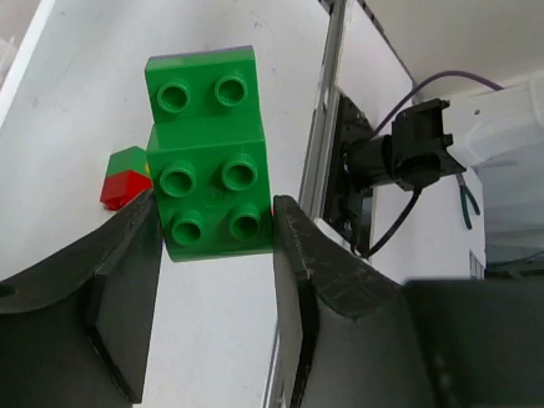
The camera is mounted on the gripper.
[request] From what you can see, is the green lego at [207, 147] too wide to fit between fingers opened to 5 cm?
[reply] Nope.
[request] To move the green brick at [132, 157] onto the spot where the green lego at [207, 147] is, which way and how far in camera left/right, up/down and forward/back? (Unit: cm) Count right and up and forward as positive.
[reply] [7, 1, -22]
